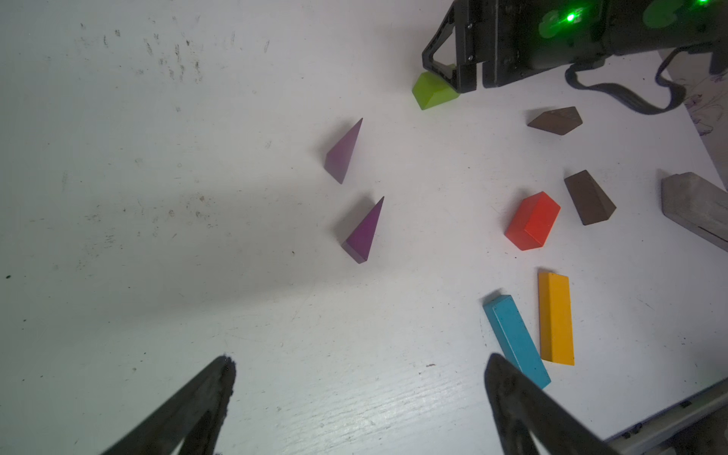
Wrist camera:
Operator: Please report the distance between the lens and the red block at (537, 214). Report lengths in meters.
Robot: 0.292
Operator: Tell me how far into the scene the green block at (433, 92) sits, measured from the camera. Report lengths in meters.
Robot: 0.301
Operator: How long is the red block at (537, 214) please, in meters?
Robot: 0.066
